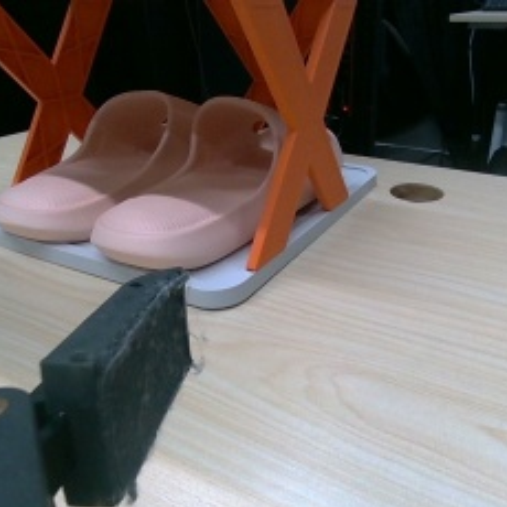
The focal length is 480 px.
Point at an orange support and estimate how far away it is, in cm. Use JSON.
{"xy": [54, 78], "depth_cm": 39.0}
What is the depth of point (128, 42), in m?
1.508
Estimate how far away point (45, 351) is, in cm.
24.7
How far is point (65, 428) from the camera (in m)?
0.064
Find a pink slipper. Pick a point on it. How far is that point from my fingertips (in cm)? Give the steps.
Where the fingertips would meet: pixel (354, 292), depth ~ 11.2 cm
Pink slipper: pixel (133, 148), depth ~ 42.2 cm
Ahead = object depth - fingertip depth = 42.2 - 11.2 = 31.0 cm
Right of the fingertips ~ -17.1 cm
Down from the fingertips ~ -10.8 cm
Distance = sqrt(ahead**2 + right**2 + down**2) = sqrt(31.0**2 + (-17.1)**2 + (-10.8)**2) = 37.0 cm
